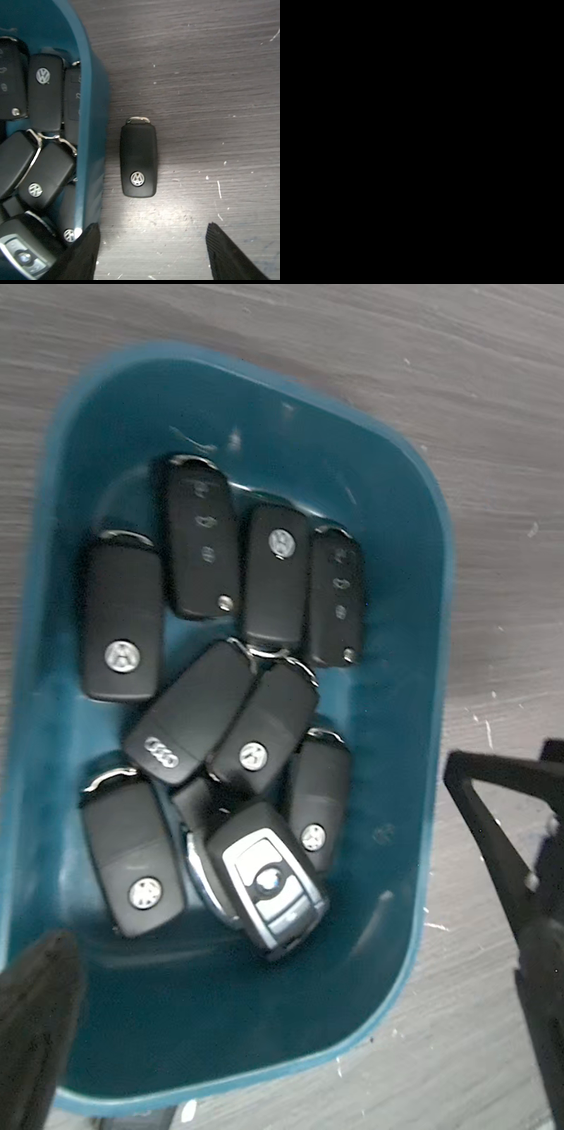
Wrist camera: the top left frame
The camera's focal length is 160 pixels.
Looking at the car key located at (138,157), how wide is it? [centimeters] A gripper closing on the car key located at (138,157) needs an opening of about 3.4 cm.
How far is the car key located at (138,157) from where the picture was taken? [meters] The camera is separated from the car key located at (138,157) by 0.139 m.
